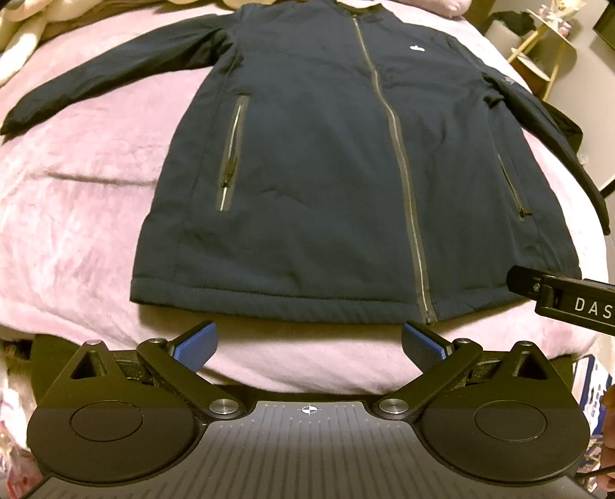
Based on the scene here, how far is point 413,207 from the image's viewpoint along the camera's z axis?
26.4 cm

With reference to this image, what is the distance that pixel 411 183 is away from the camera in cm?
27.3

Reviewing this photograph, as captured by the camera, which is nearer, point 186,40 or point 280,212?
point 280,212

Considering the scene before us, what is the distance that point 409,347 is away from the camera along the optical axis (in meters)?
0.124

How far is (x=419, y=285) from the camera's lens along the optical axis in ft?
0.780

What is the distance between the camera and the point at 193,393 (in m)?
0.065

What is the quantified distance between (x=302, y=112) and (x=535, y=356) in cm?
30.5

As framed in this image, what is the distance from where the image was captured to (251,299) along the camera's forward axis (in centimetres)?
20.7

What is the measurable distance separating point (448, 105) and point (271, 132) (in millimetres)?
260

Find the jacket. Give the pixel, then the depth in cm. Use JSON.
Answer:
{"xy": [346, 161], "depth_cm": 27.1}

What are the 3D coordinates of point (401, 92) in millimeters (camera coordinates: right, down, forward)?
(132, -225, 340)

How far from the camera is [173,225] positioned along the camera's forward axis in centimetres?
21.3

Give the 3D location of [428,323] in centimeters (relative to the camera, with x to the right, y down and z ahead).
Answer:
(10.4, 6.0, 22.8)

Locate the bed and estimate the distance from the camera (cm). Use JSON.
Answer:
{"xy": [77, 215], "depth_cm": 23.5}

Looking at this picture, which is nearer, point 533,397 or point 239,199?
point 533,397

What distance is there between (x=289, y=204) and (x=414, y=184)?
0.431ft

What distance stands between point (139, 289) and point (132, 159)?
0.166m

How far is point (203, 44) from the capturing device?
0.335 meters
